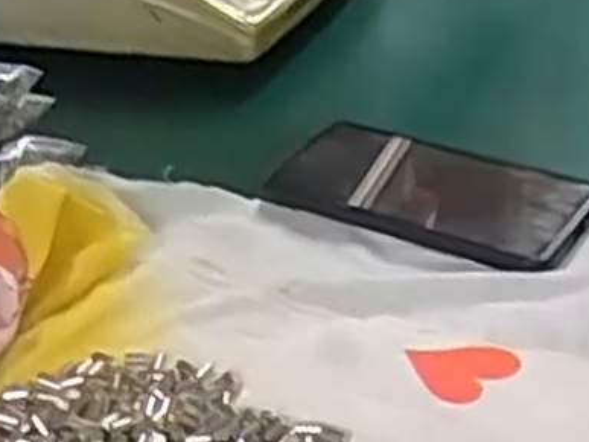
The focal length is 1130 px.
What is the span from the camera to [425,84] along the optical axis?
824mm

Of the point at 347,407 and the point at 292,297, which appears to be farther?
the point at 292,297

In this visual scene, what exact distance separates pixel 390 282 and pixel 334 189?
8.7 cm

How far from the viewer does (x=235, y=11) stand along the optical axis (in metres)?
0.76

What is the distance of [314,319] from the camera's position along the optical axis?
516 millimetres

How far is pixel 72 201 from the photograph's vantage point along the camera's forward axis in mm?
554

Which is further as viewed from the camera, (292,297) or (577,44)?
(577,44)

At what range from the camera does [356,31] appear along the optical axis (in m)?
0.85

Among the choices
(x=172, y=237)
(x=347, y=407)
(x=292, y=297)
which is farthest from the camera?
(x=172, y=237)

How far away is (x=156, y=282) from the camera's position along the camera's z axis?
553 mm

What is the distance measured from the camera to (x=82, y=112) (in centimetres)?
82.2

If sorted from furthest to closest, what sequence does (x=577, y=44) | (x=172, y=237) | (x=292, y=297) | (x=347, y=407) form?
(x=577, y=44)
(x=172, y=237)
(x=292, y=297)
(x=347, y=407)

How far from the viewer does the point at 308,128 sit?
82.5 cm

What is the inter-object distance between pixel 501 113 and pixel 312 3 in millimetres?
151

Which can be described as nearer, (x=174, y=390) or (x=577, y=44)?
(x=174, y=390)

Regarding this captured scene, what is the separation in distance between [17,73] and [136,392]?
0.630 feet

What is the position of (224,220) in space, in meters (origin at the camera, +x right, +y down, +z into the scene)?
(-0.037, 0.000, 0.598)

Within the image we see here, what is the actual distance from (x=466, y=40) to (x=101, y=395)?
1.548 feet

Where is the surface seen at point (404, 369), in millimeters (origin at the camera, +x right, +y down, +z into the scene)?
(47, 63, 482)

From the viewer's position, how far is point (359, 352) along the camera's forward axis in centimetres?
49.5

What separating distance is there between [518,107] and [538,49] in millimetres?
52

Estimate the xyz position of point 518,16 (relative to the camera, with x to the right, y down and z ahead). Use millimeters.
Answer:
(164, -150, 862)

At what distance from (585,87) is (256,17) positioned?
0.749 feet
